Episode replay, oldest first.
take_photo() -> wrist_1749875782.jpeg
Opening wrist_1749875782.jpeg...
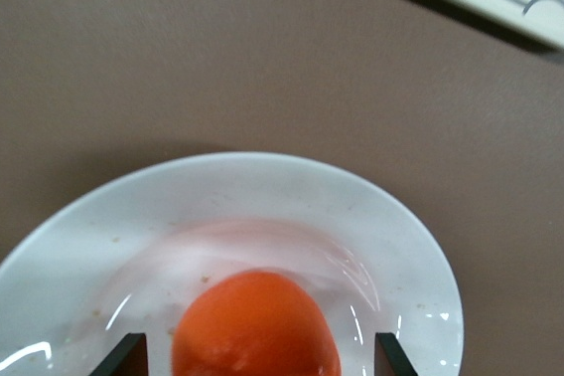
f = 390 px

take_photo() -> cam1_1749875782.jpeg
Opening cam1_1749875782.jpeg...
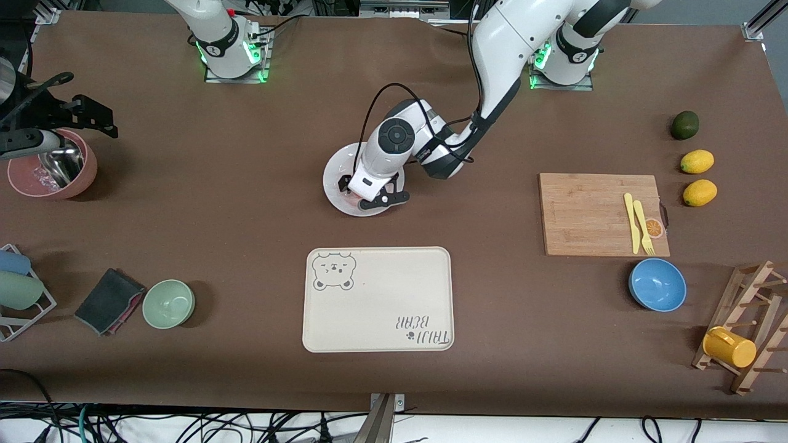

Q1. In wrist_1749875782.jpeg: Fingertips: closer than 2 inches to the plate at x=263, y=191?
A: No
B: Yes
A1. A

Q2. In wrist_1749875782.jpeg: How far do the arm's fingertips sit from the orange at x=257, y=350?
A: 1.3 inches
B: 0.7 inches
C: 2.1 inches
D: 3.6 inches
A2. B

